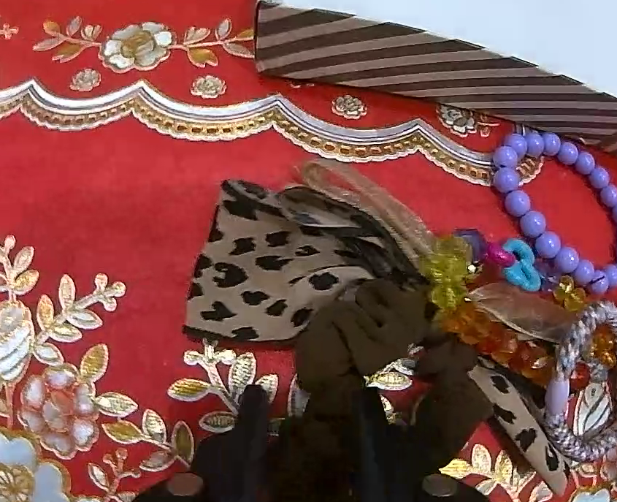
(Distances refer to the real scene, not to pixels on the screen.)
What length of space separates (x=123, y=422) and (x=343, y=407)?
66 millimetres

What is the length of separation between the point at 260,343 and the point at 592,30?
0.808 ft

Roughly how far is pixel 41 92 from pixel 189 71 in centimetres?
6.1

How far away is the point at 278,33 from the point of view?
0.14 m

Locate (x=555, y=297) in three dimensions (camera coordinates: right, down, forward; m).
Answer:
(0.086, 0.015, 0.140)

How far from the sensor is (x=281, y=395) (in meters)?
0.13

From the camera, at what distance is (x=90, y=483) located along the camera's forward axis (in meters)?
0.11

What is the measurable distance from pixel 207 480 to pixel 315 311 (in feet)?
0.20

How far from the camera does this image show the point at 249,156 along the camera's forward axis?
15.0cm

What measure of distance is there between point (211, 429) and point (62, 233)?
0.08 m

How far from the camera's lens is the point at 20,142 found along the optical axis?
0.14 m

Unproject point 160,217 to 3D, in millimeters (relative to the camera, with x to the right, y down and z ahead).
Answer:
(-48, -11, 140)

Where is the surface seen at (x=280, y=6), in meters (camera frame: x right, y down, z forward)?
(-0.008, -0.074, 0.122)

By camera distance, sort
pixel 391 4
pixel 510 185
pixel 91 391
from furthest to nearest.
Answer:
pixel 391 4, pixel 510 185, pixel 91 391

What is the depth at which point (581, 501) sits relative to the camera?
4.96 inches

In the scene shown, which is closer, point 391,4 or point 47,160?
point 47,160

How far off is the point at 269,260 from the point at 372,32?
0.08m

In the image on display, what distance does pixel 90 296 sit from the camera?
0.13 m

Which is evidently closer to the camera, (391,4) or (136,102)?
(136,102)

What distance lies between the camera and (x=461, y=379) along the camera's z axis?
123mm

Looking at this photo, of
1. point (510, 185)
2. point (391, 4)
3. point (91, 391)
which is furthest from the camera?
point (391, 4)

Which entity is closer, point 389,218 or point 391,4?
point 389,218

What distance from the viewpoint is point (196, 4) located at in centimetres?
17.0
